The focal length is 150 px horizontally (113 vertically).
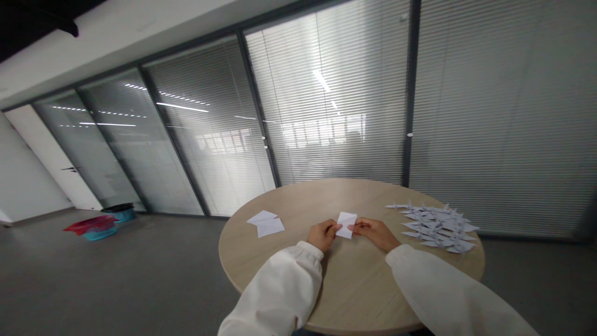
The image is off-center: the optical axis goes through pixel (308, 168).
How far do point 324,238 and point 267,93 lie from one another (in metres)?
1.377

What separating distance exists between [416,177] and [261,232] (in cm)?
120.4

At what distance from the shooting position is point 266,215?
1.971ft

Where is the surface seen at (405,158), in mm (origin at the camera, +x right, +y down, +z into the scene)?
(715, -102, 1104)

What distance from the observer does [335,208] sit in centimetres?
61.8

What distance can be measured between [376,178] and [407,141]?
0.482 meters

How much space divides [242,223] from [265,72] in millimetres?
1371

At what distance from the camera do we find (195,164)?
1.697 m

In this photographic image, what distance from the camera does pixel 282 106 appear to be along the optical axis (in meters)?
1.189

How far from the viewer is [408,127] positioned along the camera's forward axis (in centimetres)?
100.8

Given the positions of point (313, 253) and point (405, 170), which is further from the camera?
point (405, 170)

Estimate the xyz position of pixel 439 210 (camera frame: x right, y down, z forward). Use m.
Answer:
(0.454, 0.192, 0.520)

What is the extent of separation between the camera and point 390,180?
130.7 centimetres

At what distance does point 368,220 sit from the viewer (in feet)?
1.267

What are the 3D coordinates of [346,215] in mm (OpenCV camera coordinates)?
(97, 162, 391)

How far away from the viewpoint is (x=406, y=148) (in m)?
1.074

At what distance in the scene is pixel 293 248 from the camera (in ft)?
1.080

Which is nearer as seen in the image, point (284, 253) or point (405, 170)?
point (284, 253)

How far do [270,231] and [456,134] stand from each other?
1.372 metres

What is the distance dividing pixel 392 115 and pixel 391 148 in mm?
300
